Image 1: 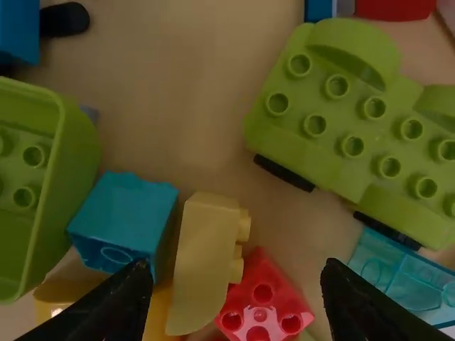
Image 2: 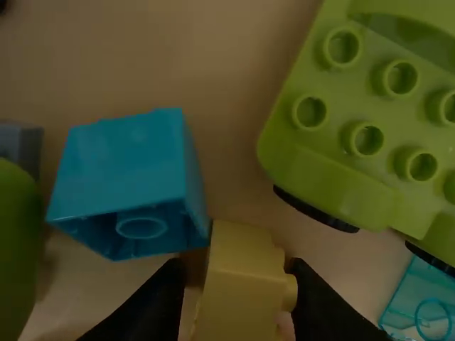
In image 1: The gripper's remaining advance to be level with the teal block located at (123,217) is 0.8 inches.
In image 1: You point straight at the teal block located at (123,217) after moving 1.7 inches to the left and 0.4 inches up.
